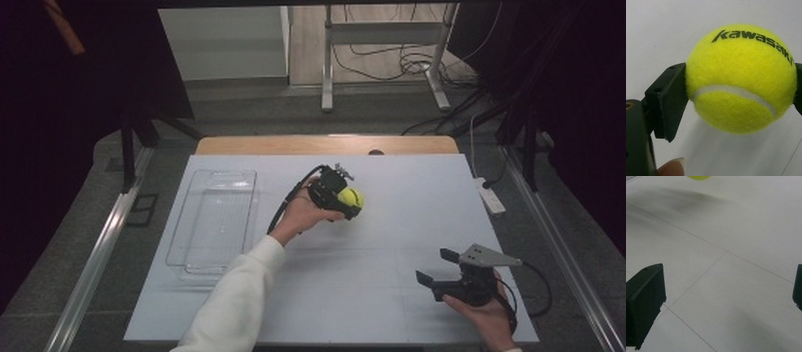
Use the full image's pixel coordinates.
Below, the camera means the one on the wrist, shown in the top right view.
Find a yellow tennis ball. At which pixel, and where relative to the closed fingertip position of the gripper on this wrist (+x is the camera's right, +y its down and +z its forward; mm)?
(740,78), offset (-2, 0, -26)

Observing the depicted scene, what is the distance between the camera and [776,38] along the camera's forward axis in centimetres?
9.2

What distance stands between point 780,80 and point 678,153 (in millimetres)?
117

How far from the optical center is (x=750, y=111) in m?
0.086

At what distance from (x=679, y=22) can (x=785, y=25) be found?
131 millimetres

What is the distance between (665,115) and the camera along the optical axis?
8.1 centimetres

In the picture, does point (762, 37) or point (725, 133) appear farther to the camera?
point (725, 133)

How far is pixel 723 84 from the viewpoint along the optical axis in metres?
0.084

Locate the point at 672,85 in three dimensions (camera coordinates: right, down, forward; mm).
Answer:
(-22, -1, 86)

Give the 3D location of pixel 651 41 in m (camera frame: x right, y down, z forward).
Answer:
(-0.070, -0.053, 0.189)

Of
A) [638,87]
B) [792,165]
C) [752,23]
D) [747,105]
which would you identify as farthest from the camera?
[752,23]

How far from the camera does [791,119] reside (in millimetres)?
158

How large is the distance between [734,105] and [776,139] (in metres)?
0.094

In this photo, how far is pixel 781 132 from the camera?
6.09 inches

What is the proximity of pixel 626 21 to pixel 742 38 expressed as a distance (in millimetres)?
171

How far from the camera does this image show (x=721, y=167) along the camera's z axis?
147 millimetres

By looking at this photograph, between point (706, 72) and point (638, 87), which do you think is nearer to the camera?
point (706, 72)

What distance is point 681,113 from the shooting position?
0.101 m
